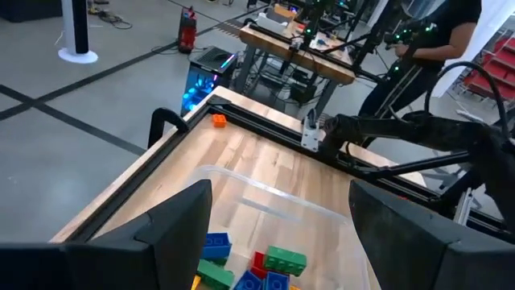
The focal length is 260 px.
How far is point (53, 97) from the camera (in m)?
1.821
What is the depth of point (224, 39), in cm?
381.2
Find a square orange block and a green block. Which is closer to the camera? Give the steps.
Square orange block: at (219, 118), depth ≈ 71.8 cm
Green block: at (285, 261), depth ≈ 39.8 cm
Comparison: 39.8 < 71.8
Closer: green block
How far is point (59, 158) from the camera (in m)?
1.476
